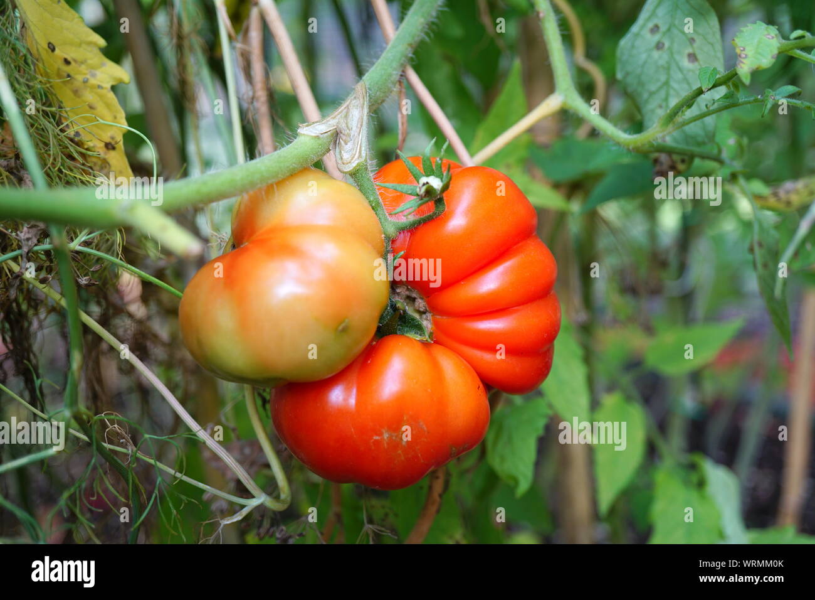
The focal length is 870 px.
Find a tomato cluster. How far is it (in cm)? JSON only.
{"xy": [347, 301], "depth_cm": 28.1}
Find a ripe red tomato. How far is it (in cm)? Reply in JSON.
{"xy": [483, 274], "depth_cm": 32.7}
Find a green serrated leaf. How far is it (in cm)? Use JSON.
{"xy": [770, 273], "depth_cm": 40.4}
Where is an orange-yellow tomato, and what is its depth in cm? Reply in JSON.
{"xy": [289, 285], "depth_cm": 27.3}
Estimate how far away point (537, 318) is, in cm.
33.0
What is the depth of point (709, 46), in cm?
38.9
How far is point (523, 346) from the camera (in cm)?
32.9
